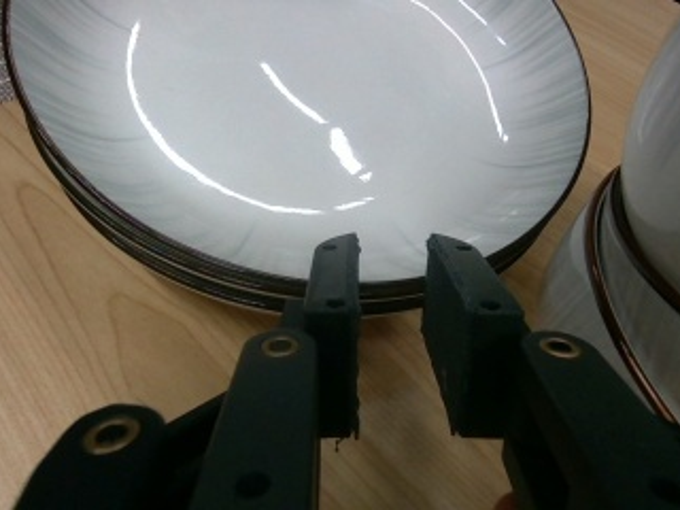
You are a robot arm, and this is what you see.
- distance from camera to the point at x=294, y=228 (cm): 15.0
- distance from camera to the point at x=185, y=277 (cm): 9.7
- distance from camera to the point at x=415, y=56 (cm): 19.6
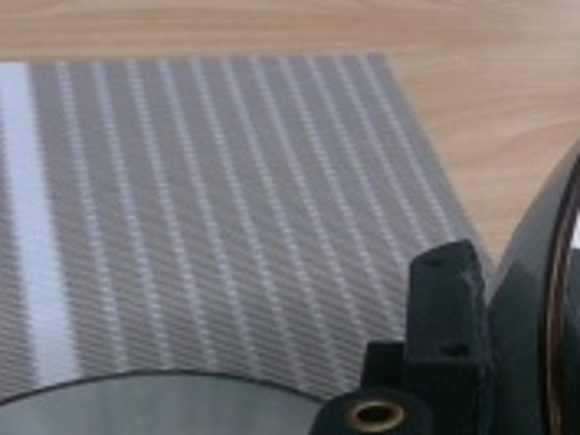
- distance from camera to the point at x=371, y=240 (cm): 27.2
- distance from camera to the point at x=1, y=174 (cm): 27.0
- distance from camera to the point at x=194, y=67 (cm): 32.1
